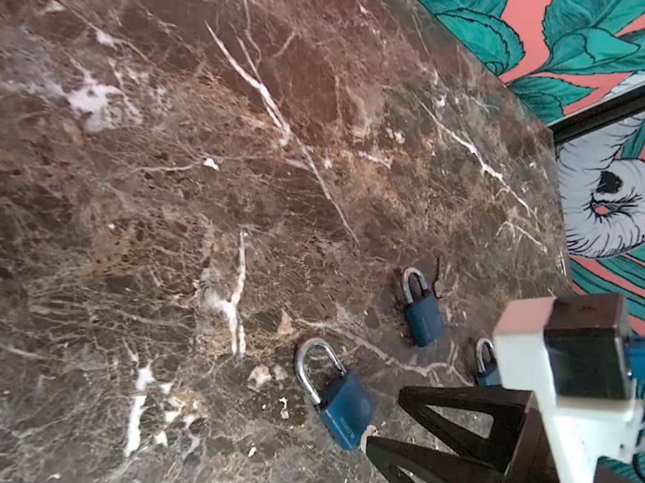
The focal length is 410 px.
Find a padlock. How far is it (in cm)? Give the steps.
Pixel: (346, 404)
Edges: (314, 404), (356, 377)
Span in pixels = sqrt((356 - 314)^2 + (404 - 377)^2) = 50 px
True span: about 3.3 cm
Distance = focal length * true span / span in pixels = 410 * 3.3 / 50 = 27.1 cm
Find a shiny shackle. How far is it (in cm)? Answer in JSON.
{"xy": [313, 341], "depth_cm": 27.5}
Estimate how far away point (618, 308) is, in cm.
15.3
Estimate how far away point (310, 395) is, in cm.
27.0
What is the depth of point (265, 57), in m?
0.287
